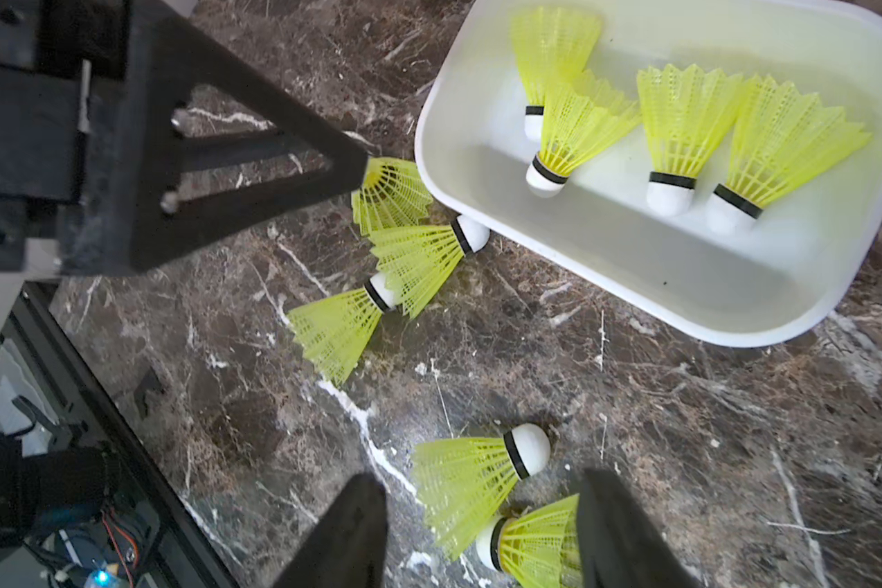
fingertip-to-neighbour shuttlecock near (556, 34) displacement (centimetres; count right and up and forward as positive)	[4.4, 5.9, 25.3]
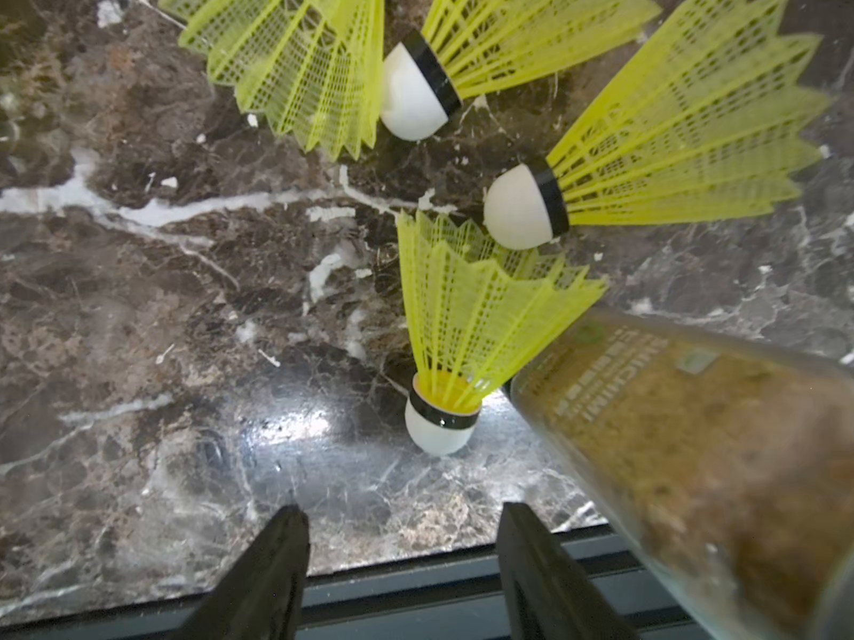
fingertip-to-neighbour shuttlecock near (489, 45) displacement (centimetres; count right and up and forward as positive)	[2.4, 10.8, 6.7]
